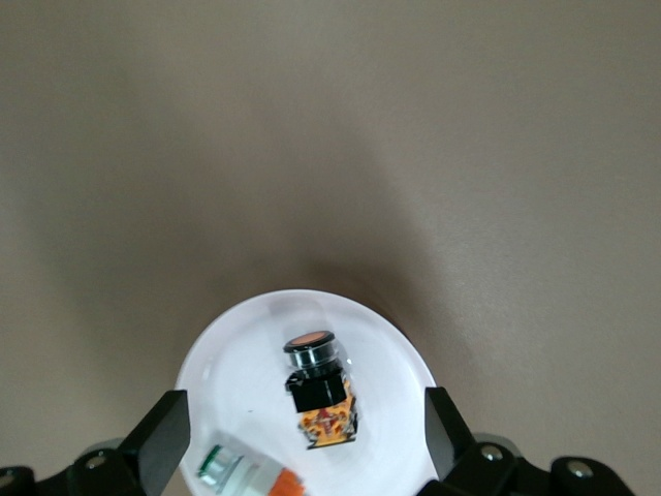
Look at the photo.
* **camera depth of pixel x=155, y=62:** 11.8 inches.
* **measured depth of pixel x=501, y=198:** 10.1 inches.
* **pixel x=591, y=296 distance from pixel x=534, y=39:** 6.5 inches.
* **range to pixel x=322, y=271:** 10.9 inches.
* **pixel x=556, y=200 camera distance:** 9.8 inches.
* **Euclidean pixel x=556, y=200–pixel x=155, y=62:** 11.8 inches.
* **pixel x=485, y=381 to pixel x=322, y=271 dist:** 5.1 inches.
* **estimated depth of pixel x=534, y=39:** 9.9 inches.
